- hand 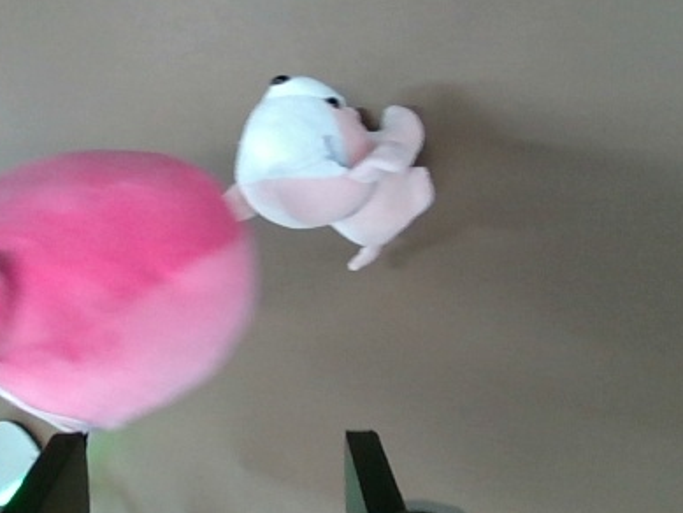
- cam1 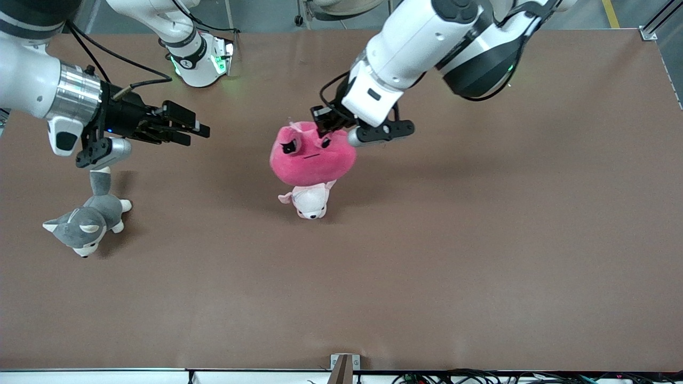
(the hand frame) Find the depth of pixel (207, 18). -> ~26.2 inches
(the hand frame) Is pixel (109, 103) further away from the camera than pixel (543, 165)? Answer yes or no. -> yes
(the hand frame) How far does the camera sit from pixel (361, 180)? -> ~18.9 inches
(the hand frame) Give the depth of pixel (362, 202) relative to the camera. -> ~20.3 inches
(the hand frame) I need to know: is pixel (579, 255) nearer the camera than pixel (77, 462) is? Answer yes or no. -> no
